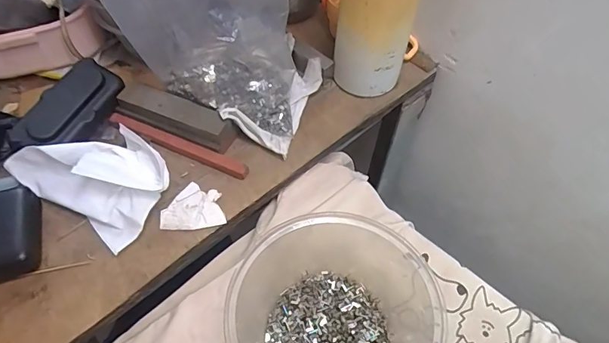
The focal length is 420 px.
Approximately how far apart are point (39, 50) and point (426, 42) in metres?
0.409

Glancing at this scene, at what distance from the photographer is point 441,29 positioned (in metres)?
0.449

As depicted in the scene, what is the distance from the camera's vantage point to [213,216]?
1.189 feet

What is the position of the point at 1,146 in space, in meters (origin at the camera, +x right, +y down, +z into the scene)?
(-0.276, -0.023, 0.387)

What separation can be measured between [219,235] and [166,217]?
0.154ft

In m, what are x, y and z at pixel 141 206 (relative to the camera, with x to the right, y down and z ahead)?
(-0.135, 0.029, 0.350)

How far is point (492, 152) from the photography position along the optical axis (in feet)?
1.658

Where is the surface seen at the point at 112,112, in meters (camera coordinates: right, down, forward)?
(-0.187, -0.058, 0.413)

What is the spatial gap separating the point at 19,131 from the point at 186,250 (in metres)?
0.177

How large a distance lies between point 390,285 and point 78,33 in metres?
0.397

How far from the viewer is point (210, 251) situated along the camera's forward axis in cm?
37.2

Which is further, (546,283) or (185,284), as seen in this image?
(546,283)

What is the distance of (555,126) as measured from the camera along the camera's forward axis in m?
0.407

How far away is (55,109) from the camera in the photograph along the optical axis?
37.1 cm

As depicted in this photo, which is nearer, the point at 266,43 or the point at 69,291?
the point at 69,291

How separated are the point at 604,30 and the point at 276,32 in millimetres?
258

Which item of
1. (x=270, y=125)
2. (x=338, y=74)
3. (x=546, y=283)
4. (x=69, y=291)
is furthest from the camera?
(x=546, y=283)

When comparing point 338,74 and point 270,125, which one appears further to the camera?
point 338,74

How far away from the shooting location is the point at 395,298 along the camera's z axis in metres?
0.355

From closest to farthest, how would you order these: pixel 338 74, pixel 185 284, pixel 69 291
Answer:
pixel 69 291 → pixel 185 284 → pixel 338 74

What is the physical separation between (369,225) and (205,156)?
0.551 ft

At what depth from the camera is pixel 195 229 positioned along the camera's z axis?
35.8 cm

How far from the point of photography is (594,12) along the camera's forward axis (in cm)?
31.9
